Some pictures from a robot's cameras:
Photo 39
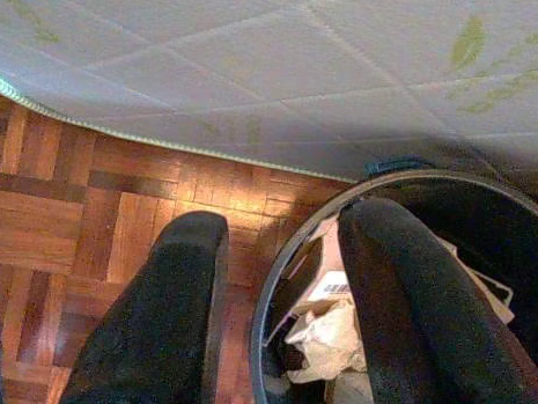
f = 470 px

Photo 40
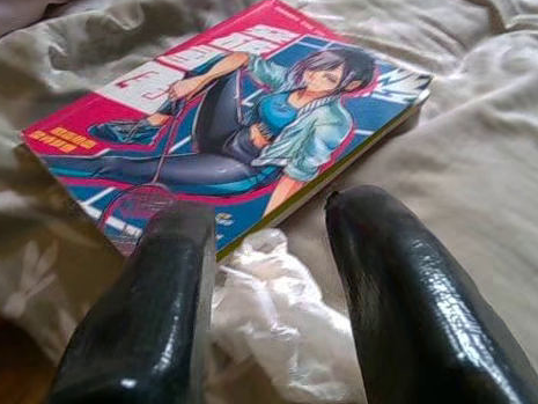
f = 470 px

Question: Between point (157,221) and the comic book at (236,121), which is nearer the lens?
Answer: Point (157,221) is in front.

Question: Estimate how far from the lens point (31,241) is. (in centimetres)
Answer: It's 26.7 cm away.

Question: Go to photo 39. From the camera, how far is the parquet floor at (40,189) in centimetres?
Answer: 64.3 cm or so.

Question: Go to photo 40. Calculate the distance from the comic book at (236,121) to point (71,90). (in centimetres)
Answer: Best guess: 10.9 cm.

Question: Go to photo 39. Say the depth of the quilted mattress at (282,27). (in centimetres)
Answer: Approximately 22.9 cm.

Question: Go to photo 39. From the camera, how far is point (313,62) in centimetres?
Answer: Its depth is about 26.6 cm.

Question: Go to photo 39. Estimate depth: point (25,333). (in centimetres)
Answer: 64.3 cm or so.

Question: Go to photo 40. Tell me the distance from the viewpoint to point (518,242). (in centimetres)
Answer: 25.6 cm or so.

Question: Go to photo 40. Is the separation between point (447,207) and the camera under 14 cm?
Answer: nope

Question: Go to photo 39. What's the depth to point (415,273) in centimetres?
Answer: Around 7.0 cm.

